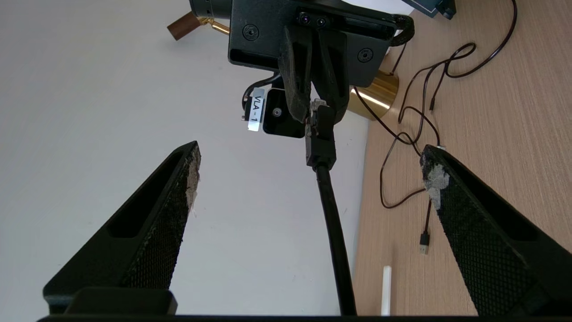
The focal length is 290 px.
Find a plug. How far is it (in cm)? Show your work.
Pixel: (423, 242)
Edges: (423, 254), (425, 231)
Apparent span = sqrt((425 - 423)**2 + (254 - 231)**2) = 23 px
Actual span ~ 3.4 cm
Depth = focal length * actual span / apparent span = 290 * 3.4 / 23 = 42.9 cm
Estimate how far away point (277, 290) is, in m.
0.511
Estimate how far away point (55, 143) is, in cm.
48.7
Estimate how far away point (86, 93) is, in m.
0.540
